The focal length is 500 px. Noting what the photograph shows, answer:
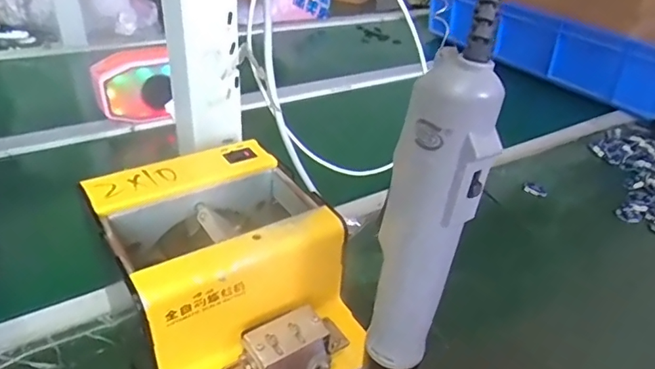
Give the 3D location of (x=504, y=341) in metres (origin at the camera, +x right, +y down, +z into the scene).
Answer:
(0.180, 0.160, 0.494)

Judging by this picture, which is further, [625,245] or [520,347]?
[625,245]

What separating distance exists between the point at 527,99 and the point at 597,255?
1.885 feet

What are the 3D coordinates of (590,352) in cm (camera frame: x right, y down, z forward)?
(26.8, 17.1, 48.8)

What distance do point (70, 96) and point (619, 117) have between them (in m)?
1.03

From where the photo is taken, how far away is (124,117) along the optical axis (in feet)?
2.35

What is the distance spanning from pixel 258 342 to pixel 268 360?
0.040 ft

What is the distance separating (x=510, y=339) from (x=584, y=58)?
646 millimetres

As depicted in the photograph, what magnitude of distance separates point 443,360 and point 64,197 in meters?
1.02

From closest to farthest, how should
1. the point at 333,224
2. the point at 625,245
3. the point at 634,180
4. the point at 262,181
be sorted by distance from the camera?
the point at 333,224 < the point at 262,181 < the point at 625,245 < the point at 634,180

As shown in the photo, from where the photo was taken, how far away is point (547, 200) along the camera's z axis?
0.62 meters

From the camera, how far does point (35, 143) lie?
0.70 m

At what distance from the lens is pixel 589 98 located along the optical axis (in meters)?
0.93

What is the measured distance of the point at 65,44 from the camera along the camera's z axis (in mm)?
973

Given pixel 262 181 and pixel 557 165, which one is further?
pixel 557 165

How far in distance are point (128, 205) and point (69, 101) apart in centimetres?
86.0

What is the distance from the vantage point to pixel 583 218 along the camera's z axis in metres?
0.59

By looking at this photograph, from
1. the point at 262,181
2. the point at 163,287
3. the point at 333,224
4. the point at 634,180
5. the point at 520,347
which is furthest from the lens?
the point at 634,180

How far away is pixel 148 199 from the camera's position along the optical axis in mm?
325

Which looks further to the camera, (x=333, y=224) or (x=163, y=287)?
(x=333, y=224)

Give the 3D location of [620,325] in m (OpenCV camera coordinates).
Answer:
(0.306, 0.147, 0.500)

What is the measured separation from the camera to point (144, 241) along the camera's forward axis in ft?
1.09

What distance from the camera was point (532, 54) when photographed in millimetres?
1012
